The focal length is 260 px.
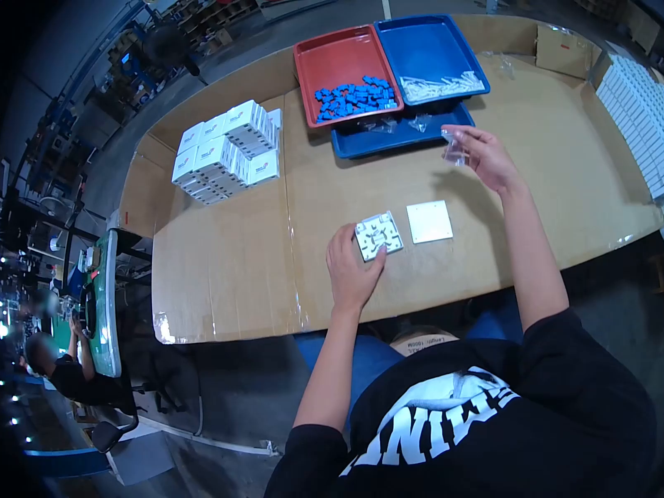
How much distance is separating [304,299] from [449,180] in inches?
16.82

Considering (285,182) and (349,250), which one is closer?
(349,250)

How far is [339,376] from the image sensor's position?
0.407 metres

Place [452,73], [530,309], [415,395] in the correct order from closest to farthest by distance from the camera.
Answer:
[530,309] < [415,395] < [452,73]

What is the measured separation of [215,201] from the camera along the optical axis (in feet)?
2.318

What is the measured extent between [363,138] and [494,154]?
0.354 m

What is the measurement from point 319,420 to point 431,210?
46.9cm

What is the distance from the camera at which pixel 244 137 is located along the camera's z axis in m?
0.607

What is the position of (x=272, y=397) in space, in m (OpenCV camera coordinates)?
(-0.354, 0.811, 1.224)

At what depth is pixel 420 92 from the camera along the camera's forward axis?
0.529 meters

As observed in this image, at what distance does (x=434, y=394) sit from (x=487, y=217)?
15.10 inches

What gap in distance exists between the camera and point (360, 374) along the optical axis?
19.80 inches

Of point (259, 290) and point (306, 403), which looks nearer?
point (306, 403)

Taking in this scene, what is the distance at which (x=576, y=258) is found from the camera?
0.382m

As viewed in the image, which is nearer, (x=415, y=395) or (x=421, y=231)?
(x=415, y=395)

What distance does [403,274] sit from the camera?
51.4cm

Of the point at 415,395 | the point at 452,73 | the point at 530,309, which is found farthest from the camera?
the point at 452,73

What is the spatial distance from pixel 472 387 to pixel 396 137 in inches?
22.71

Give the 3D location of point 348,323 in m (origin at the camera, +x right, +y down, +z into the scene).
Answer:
(0.029, 0.138, 0.461)

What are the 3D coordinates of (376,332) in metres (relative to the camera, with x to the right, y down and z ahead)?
(0.190, 0.363, 1.055)

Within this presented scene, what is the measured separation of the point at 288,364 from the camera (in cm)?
118.3

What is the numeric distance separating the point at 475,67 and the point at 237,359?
1628 mm

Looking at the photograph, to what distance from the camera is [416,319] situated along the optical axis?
1.121 metres
